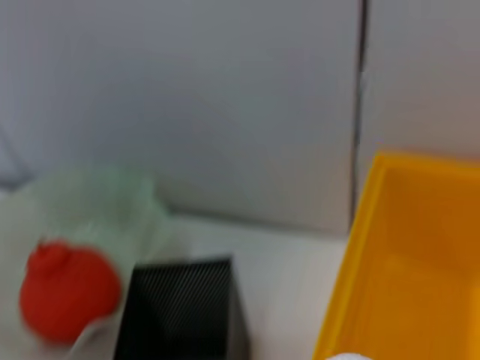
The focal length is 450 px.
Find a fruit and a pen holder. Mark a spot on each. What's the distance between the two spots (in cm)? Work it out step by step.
Fruit: pixel (67, 292), depth ≈ 38.7 cm
Pen holder: pixel (179, 307), depth ≈ 35.4 cm
Gap across the image ≈ 10.0 cm
Depth gap = 38.7 − 35.4 = 3.3 cm
Distance = √(gap across the image² + depth gap²) = √(10.0² + 3.3²) = 10.5 cm
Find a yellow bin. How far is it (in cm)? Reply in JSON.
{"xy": [405, 255], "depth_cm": 40.4}
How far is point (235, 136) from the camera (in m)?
0.408
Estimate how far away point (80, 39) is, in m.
0.384
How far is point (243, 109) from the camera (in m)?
0.383
